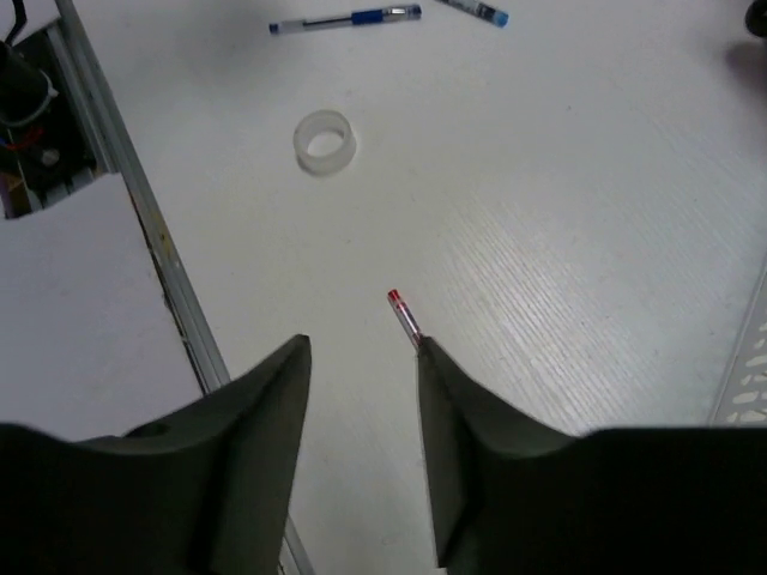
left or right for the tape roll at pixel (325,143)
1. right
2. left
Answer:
2
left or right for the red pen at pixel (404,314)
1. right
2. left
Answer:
1
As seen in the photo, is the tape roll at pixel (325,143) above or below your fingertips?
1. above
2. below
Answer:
1
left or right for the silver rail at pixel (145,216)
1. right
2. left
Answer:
2
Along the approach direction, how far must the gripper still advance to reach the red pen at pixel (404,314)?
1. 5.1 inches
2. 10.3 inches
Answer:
1
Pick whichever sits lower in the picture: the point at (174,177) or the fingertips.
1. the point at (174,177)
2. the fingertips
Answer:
2
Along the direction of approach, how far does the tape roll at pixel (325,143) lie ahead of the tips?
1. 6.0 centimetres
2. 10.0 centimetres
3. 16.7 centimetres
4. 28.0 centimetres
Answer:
4
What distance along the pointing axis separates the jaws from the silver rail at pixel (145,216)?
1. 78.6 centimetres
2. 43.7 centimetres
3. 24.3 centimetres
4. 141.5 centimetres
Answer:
3
